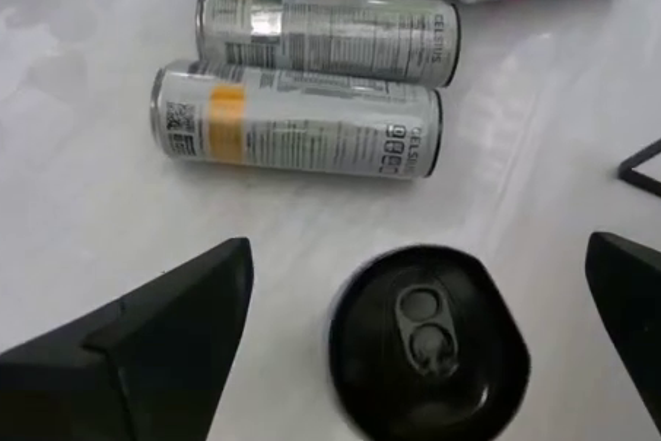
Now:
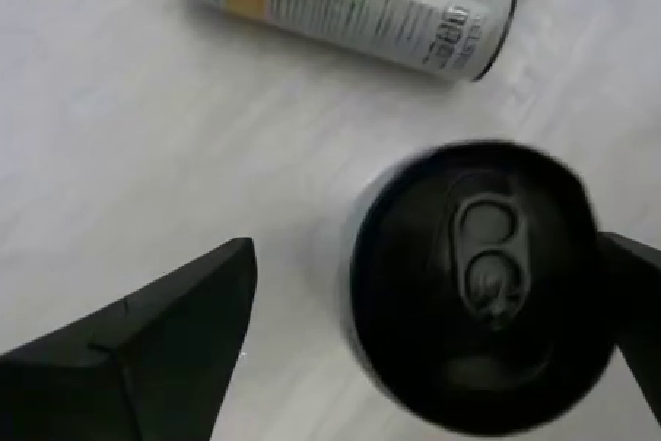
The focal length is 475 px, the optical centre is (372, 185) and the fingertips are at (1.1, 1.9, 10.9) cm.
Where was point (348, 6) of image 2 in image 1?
[309, 141]
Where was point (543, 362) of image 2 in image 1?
[483, 397]
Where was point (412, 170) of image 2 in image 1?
[362, 276]
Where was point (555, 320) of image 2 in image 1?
[486, 370]
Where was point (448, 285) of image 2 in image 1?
[399, 353]
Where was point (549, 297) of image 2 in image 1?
[478, 353]
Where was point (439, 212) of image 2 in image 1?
[384, 304]
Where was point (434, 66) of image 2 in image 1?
[389, 172]
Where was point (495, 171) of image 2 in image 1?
[420, 267]
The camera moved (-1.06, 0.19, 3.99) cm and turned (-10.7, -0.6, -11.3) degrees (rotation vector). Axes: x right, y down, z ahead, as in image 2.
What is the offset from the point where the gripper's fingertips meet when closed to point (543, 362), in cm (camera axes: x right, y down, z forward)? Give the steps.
In image 1: (483, 397)
Lens distortion: small
With the camera's turn undone = (483, 397) rotated by (10.7, 0.6, 11.3) degrees = (448, 315)
Disparity in x = 448 − 543 = -95 px
Pixels from centre = 448 − 372 = 76 px
Depth = (focal length × move right − pixels from centre × move ahead) ÷ disparity = (475 × (-1.06) − 76 × 3.99) ÷ (-95) = (-503.5 − 303.24) ÷ (-95) = -806.74 ÷ (-95) = 8.5 cm
Right of the camera = (x − centre x) × depth ÷ focal length = (543 − 372) × 8.5 ÷ 475 = 3.1 cm
Down from the camera = (y − centre y) × depth ÷ focal length = (362 − 185) × 8.5 ÷ 475 = 3.2 cm
Offset = (right, down, depth) − fingertips = (3.1, 3.2, 8.5) − (1.1, 1.9, 10.9) = (2.0, 1.3, -2.4) cm
Would closing now pinch that exact spot? maybe
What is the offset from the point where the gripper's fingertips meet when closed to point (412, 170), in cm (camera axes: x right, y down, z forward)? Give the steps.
In image 1: (362, 276)
Lens distortion: small
With the camera's turn undone = (362, 276) rotated by (10.7, 0.6, 11.3) degrees = (358, 184)
Disparity in x = 358 − 412 = -54 px
Pixels from centre = 358 − 372 = -14 px
Depth = (focal length × move right − pixels from centre × move ahead) ÷ disparity = (475 × (-1.06) − (-14) × 3.99) ÷ (-54) = (-503.5 − (-55.86)) ÷ (-54) = -447.64 ÷ (-54) = 8.3 cm
Right of the camera = (x − centre x) × depth ÷ focal length = (412 − 372) × 8.3 ÷ 475 = 0.7 cm
Down from the camera = (y − centre y) × depth ÷ focal length = (170 − 185) × 8.3 ÷ 475 = -0.3 cm
Offset = (right, down, depth) − fingertips = (0.7, -0.3, 8.3) − (1.1, 1.9, 10.9) = (-0.4, -2.2, -2.6) cm
Would closing now pinch that exact spot? no
